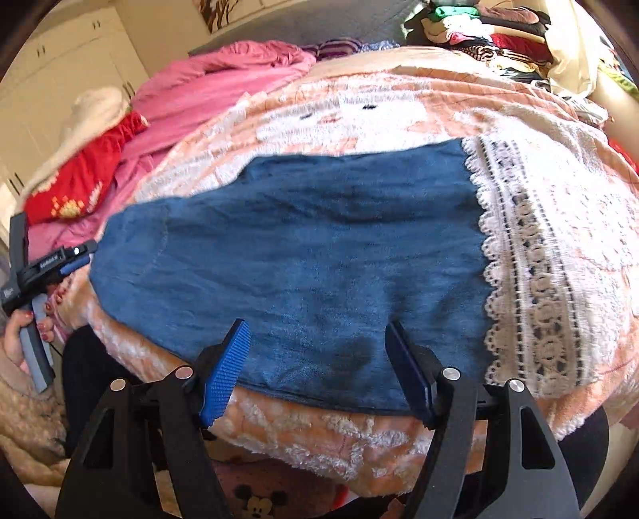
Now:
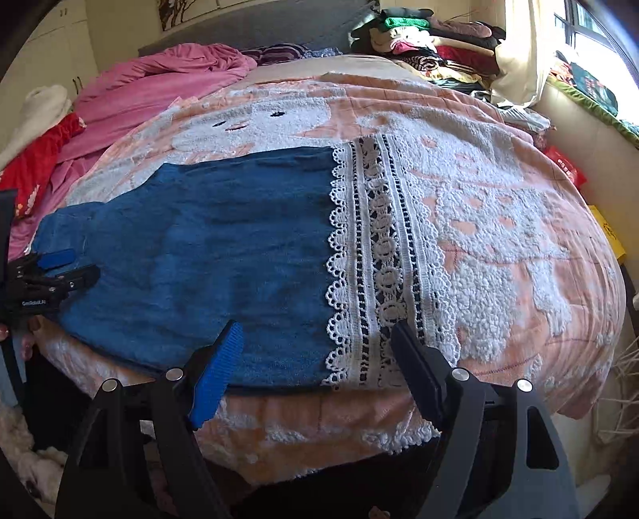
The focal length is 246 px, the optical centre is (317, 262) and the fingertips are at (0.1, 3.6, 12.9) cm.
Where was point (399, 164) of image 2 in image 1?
[528, 170]
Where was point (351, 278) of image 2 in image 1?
[508, 286]
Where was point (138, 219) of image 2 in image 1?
[238, 216]
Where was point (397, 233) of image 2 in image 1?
[546, 242]
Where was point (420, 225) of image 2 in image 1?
[562, 236]
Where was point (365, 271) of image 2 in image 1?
[520, 278]
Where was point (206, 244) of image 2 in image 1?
[338, 246]
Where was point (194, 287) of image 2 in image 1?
[334, 296]
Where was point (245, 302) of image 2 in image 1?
[402, 315]
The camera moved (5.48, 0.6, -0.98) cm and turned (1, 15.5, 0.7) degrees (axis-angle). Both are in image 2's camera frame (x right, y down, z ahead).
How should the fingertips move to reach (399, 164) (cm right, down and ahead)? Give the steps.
Same point in image 1: (528, 170)
Lens distortion: too large to triangulate
Estimated depth ~ 17.9 cm
Right of the camera ~ 6.7 cm
Down from the camera ~ -7.9 cm
Offset = (right, down, depth) - fingertips = (6.7, -7.9, 17.9) - (0.1, 3.6, 12.9) = (6.6, -11.5, 5.0) cm
Would the fingertips close on that exact spot? no
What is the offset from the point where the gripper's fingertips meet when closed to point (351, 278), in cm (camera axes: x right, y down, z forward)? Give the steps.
Same point in image 1: (508, 286)
Lens distortion: too large to triangulate
Estimated depth ~ 13.7 cm
Right of the camera = (x - centre x) * depth / focal length = (351 - 317) * 13.7 / 246 = 1.9 cm
Down from the camera = (y - centre y) * depth / focal length = (278 - 262) * 13.7 / 246 = 0.9 cm
Offset = (right, down, depth) - fingertips = (1.9, 0.9, 13.7) - (0.1, 3.6, 12.9) = (1.8, -2.7, 0.8) cm
Would the fingertips close on that exact spot? no
